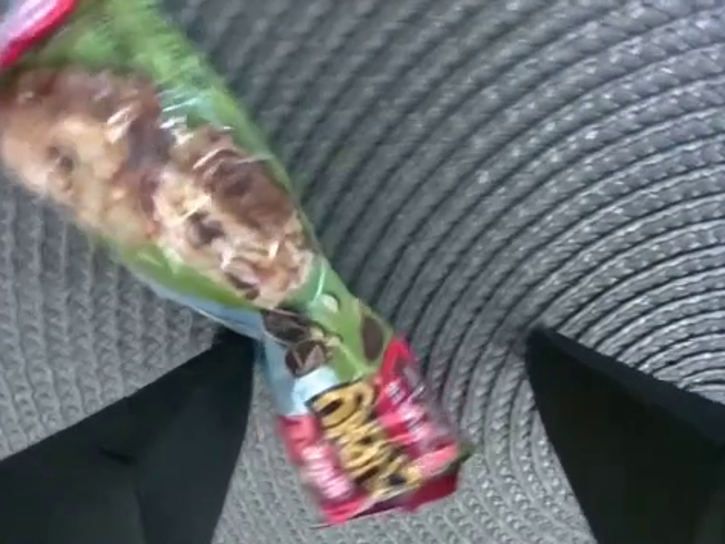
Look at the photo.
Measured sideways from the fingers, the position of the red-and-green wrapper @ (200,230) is 3.3 cm left.
